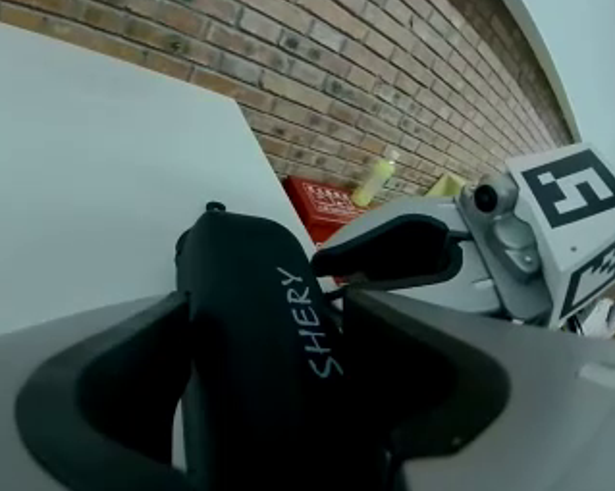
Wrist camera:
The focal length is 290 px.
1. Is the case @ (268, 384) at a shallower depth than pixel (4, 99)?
yes
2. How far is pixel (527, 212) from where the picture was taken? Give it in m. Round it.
0.16
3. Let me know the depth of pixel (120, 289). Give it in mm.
141
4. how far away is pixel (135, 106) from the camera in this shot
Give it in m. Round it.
0.27
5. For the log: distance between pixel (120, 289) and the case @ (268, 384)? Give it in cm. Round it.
10
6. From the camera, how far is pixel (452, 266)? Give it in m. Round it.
0.18
